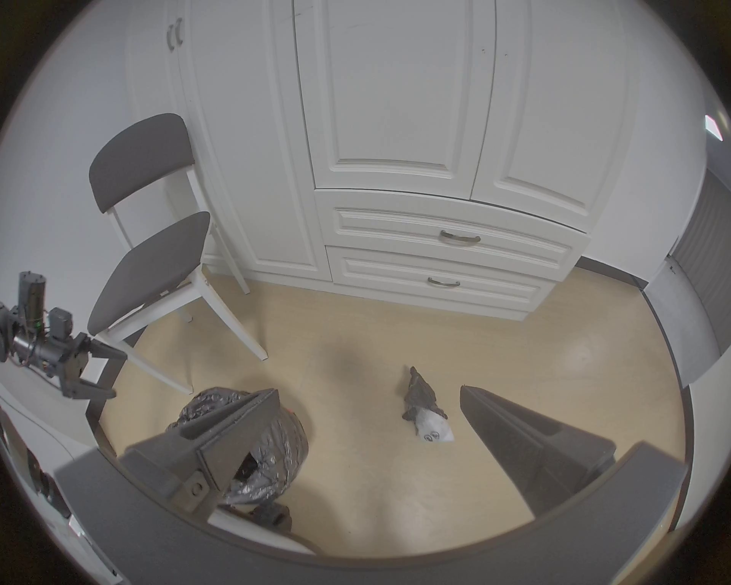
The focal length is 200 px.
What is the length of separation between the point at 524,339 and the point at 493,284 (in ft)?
0.99

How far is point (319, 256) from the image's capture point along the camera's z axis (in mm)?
678

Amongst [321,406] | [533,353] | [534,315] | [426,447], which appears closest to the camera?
[426,447]

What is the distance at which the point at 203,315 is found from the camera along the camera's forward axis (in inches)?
30.06

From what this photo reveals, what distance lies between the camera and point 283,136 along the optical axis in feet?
1.28

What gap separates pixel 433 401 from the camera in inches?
18.32

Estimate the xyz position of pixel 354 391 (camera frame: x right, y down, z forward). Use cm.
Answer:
(-3.3, 30.2, 56.7)

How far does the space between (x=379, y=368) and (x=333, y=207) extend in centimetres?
50.9

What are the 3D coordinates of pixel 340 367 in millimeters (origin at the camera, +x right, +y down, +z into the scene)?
(-81, 243, 621)

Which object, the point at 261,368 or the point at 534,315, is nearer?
the point at 261,368

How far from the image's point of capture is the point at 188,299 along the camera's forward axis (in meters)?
0.36

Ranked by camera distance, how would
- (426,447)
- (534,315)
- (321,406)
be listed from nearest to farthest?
1. (426,447)
2. (321,406)
3. (534,315)

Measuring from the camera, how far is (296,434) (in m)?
0.35

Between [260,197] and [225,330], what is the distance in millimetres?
554

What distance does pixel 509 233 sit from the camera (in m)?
0.44

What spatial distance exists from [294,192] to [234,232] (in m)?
0.35

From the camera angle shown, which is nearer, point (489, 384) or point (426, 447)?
point (426, 447)

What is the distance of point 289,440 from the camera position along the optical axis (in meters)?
0.32

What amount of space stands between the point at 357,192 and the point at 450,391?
0.64m

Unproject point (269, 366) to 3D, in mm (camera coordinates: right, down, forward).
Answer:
(-332, 254, 621)

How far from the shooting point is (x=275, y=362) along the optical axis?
2.069 feet

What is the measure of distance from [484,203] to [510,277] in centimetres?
27.5
